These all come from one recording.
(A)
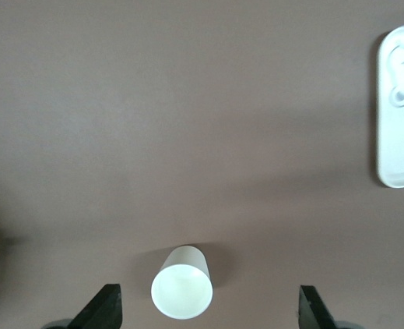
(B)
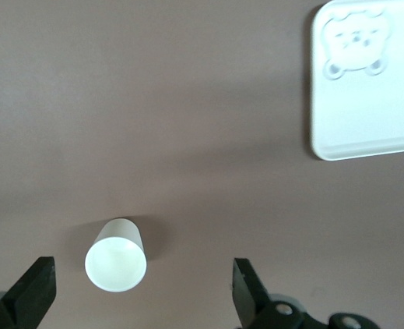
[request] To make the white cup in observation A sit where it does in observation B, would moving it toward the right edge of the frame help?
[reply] no
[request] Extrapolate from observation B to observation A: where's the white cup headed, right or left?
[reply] right
